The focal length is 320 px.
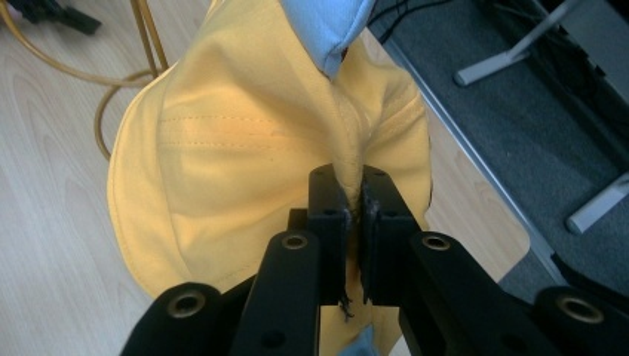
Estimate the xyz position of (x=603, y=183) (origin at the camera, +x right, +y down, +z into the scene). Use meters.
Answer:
(1.284, 0.025, 1.422)

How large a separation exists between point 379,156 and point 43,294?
1.146 feet

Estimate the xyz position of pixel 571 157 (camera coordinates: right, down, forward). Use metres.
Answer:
(1.151, -0.088, 1.428)

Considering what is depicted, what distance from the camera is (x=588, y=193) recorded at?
137.5 cm

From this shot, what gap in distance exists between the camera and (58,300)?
0.306m

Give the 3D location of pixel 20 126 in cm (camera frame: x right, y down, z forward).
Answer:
(-32.3, -5.6, 35.2)

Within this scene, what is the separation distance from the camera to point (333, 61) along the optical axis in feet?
0.300

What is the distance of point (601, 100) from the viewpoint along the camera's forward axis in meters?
1.632

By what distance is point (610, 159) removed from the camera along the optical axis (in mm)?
1489

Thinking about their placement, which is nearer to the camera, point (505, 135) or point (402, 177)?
point (402, 177)

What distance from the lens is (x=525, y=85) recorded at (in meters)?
1.527

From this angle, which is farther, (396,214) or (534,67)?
(534,67)

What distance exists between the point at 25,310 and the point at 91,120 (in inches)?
8.04

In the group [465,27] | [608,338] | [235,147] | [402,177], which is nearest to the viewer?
[608,338]

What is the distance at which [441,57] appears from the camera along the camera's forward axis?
57.53 inches

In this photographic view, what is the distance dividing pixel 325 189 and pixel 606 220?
1.756 m

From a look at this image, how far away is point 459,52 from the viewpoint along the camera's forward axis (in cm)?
149.9

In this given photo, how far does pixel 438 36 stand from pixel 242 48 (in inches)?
64.54

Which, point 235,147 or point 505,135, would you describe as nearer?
point 235,147

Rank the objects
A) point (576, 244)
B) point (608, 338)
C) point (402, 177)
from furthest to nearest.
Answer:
point (576, 244) > point (402, 177) > point (608, 338)

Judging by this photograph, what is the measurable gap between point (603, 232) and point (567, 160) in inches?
12.64

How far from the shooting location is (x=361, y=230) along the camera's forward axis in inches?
3.70

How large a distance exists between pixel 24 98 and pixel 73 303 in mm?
239
